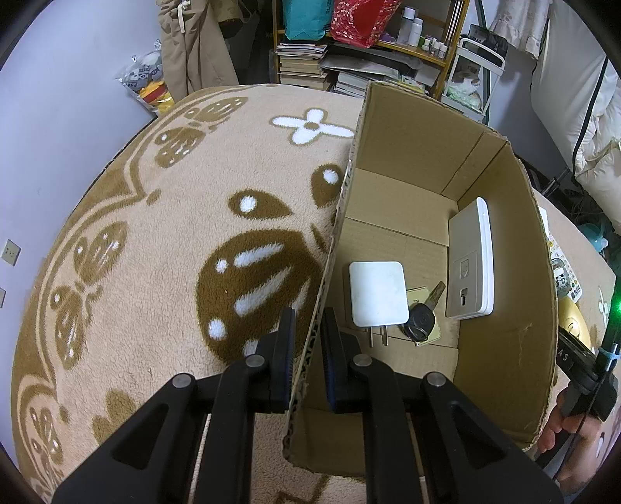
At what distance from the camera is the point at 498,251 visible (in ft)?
0.499

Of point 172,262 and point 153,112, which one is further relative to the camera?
point 153,112

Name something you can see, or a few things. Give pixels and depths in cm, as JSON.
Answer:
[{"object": "white plug charger", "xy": [377, 295], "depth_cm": 16.9}, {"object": "black-headed key", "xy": [421, 318], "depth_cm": 17.0}, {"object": "open cardboard box", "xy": [505, 310], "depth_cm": 12.8}, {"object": "beige patterned blanket", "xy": [155, 233], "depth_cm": 21.3}]

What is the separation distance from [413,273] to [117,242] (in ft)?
1.033

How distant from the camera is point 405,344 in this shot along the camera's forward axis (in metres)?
0.174

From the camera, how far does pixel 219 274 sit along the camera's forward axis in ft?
0.634

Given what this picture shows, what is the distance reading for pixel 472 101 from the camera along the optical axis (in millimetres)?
620

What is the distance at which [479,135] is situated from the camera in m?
0.155

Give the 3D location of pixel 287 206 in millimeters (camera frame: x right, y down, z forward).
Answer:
(-18, -45, 224)

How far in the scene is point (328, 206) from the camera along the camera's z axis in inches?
8.90

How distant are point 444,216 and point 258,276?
0.201 metres

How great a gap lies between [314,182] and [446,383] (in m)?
0.216

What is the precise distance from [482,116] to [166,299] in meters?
1.084

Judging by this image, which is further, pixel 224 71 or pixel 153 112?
pixel 153 112

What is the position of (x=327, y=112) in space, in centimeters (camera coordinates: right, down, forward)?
(3.0, -20.6, 30.9)

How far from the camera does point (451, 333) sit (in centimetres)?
17.9

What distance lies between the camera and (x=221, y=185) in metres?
0.238

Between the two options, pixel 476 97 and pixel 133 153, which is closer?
pixel 133 153
